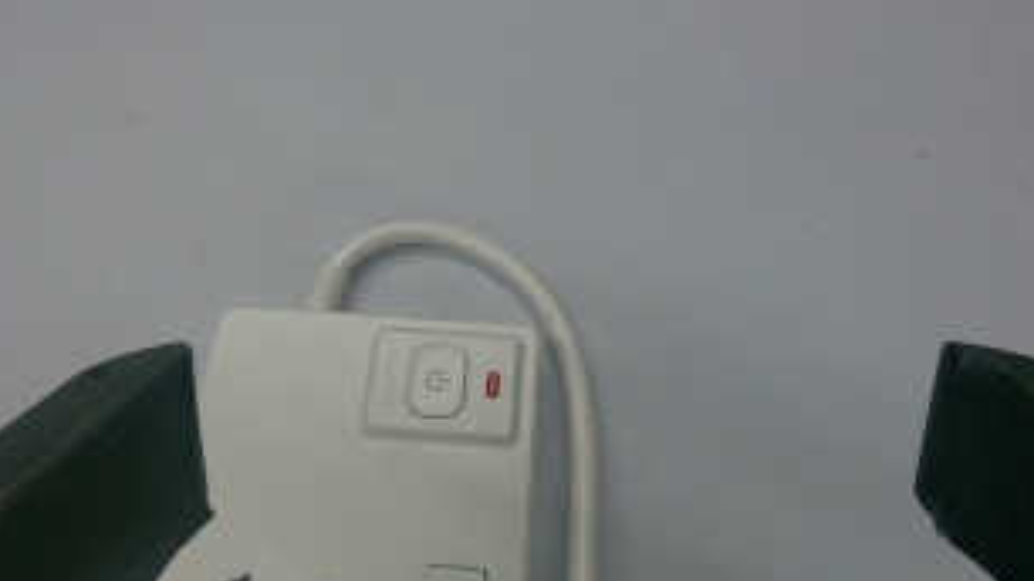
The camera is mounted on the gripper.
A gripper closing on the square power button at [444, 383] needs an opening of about 0.037 metres.
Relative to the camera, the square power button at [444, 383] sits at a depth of 0.181 metres.
